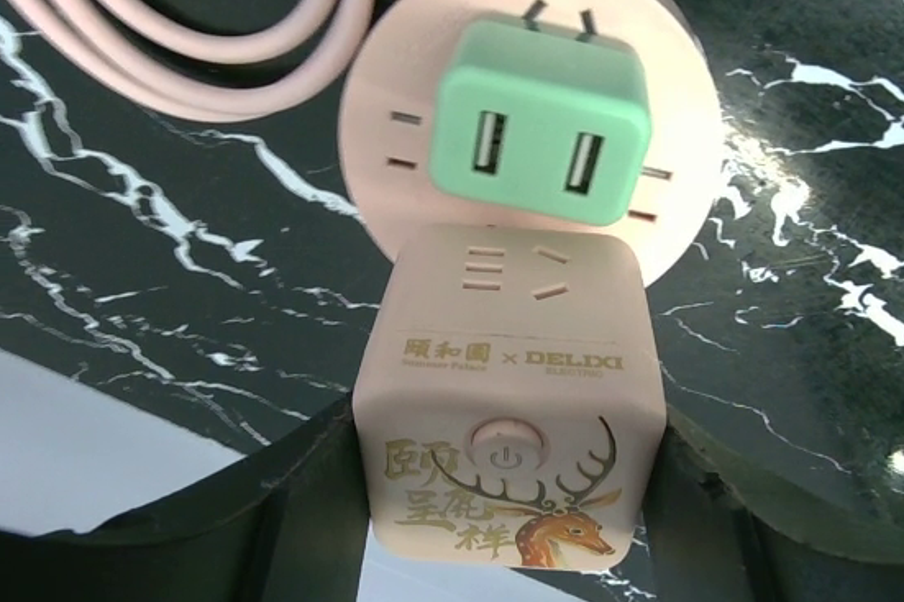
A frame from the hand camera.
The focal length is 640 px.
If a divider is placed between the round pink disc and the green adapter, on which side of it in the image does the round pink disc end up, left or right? Right
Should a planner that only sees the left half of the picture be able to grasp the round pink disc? No
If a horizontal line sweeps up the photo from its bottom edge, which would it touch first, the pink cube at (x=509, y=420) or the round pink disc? The pink cube
